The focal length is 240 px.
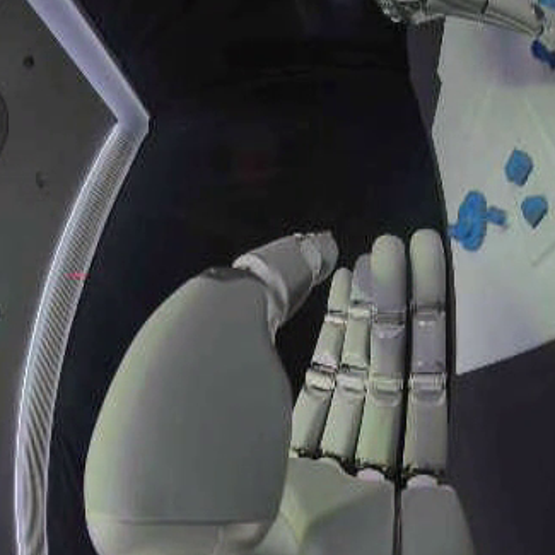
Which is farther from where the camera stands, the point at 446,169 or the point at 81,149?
the point at 81,149

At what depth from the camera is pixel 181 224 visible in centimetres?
102.7

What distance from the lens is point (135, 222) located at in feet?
3.960

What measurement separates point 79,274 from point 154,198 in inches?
29.17

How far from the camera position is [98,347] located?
3.422 ft

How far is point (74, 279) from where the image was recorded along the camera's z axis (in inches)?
48.23

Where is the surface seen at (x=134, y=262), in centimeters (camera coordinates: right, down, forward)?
(-76.3, -8.6, 110.3)

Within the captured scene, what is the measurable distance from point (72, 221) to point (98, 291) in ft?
1.551

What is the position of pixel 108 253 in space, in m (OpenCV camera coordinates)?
(-1.070, -0.156, 1.250)

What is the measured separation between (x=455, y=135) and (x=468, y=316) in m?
0.206

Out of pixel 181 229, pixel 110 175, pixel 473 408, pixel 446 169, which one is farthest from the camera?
pixel 110 175

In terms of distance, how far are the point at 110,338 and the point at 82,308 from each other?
1.560 feet

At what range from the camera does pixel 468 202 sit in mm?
221

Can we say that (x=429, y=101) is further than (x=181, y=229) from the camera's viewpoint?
No

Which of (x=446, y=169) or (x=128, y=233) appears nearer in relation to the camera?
(x=446, y=169)

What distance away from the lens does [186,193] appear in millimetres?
1083

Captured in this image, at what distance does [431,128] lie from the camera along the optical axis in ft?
1.175

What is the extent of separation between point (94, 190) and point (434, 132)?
188.9 centimetres

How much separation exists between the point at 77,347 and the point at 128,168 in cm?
114.0

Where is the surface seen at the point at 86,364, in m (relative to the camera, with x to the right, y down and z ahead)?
(-1.143, 0.376, 1.052)

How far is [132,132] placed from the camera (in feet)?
5.159

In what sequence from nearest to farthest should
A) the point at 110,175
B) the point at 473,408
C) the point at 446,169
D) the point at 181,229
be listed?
the point at 473,408, the point at 446,169, the point at 181,229, the point at 110,175

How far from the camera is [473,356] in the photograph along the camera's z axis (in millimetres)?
211
